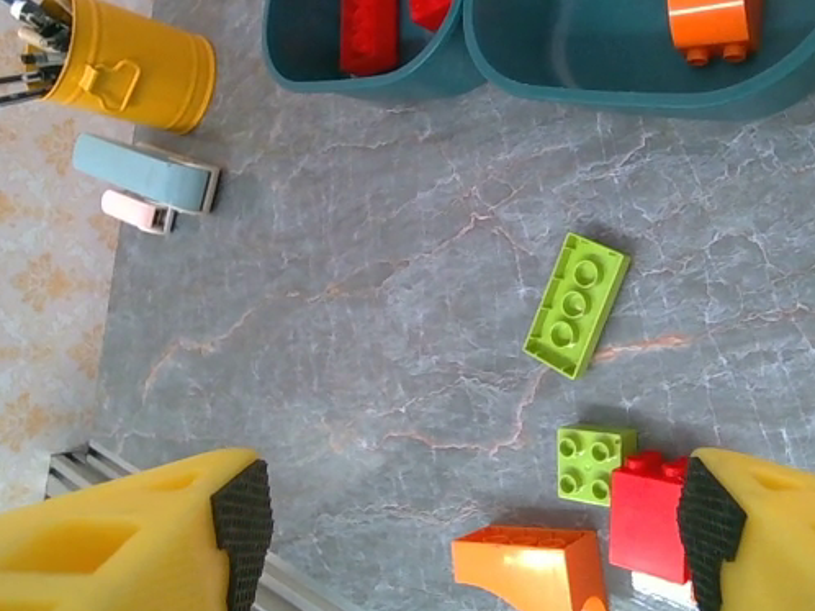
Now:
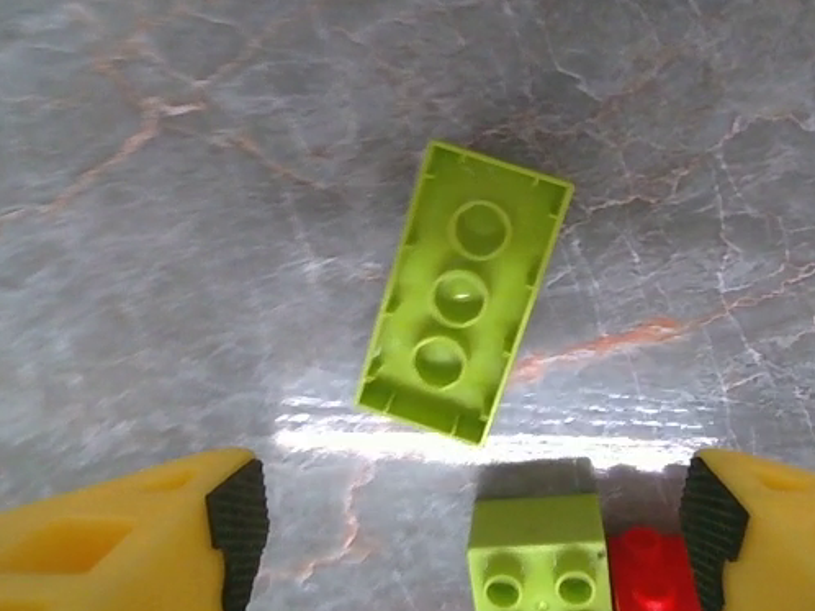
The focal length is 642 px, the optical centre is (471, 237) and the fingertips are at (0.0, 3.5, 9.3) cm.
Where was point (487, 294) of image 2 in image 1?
[586, 303]
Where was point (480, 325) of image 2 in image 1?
[582, 319]
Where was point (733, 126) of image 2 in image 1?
[714, 237]
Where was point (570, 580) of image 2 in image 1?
[597, 446]
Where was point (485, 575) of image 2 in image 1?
[560, 440]
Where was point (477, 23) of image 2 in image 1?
[602, 186]
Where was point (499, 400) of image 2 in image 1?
[586, 358]
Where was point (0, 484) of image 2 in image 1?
[384, 378]
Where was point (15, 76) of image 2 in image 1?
[428, 201]
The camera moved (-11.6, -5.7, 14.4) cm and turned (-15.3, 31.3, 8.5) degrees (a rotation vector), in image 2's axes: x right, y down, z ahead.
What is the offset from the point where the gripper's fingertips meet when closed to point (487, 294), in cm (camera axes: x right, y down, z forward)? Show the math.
Same point in image 1: (586, 303)
Lens distortion: small
Without the rotation = (586, 303) rotated by (15.3, -31.3, -8.5) degrees = (217, 134)
Parallax in x = 217 − 487 = -270 px
Pixels from centre = 217 − 471 = -254 px
Depth = (focal length × move right − pixels from centre × move ahead) / parallax = (642 × (-11.6) − (-254) × 14.4) / (-270) = (-7447.2 − (-3657.6)) / (-270) = -3789.6 / (-270) = 14.0 cm
Right of the camera = (x − centre x) × depth / focal length = (487 − 471) × 14.0 / 642 = 0.3 cm
Down from the camera = (y − centre y) × depth / focal length = (294 − 237) × 14.0 / 642 = 1.2 cm
From the fingertips = (right, down, depth) − fingertips = (0.3, 1.2, 14.0) − (0.0, 3.5, 9.3) = (0.3, -2.3, 4.7) cm
Would the fingertips close on that exact spot? no
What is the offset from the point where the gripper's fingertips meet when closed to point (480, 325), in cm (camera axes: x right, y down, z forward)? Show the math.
Same point in image 1: (582, 319)
Lens distortion: small
Without the rotation = (582, 319) rotated by (15.3, -31.3, -8.5) degrees = (215, 152)
Parallax in x = 215 − 480 = -265 px
Pixels from centre = 215 − 471 = -256 px
Depth = (focal length × move right − pixels from centre × move ahead) / parallax = (642 × (-11.6) − (-256) × 14.4) / (-265) = (-7447.2 − (-3686.4)) / (-265) = -3760.8 / (-265) = 14.2 cm
Right of the camera = (x − centre x) × depth / focal length = (480 − 471) × 14.2 / 642 = 0.2 cm
Down from the camera = (y − centre y) × depth / focal length = (325 − 237) × 14.2 / 642 = 1.9 cm
From the fingertips = (right, down, depth) − fingertips = (0.2, 1.9, 14.2) − (0.0, 3.5, 9.3) = (0.2, -1.6, 4.9) cm
Would the fingertips close on that exact spot? no
